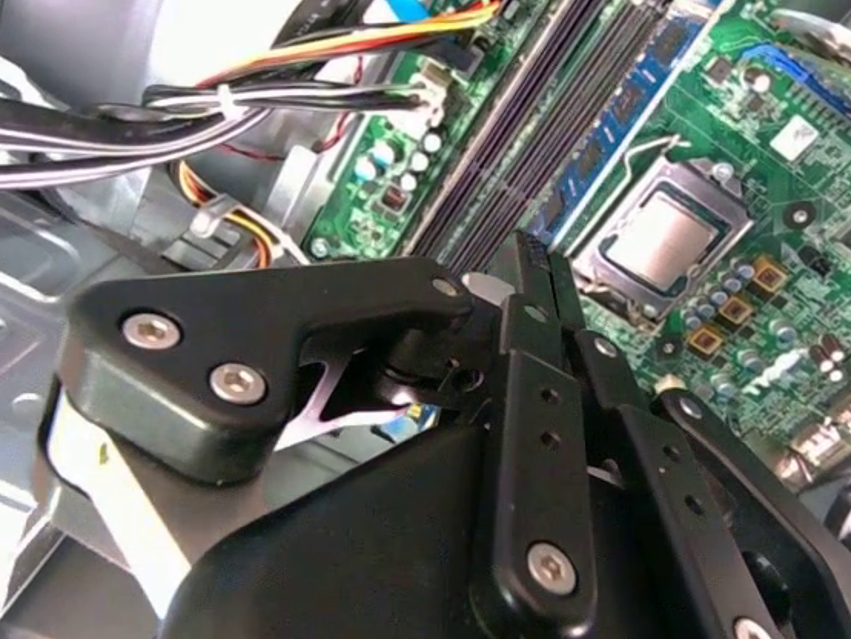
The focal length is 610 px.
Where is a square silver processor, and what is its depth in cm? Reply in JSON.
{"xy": [656, 240], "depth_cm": 23.5}
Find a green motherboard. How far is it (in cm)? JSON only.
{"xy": [779, 334], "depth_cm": 25.0}
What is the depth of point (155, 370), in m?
0.070
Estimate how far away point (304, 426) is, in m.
0.099
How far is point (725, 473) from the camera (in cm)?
11.0
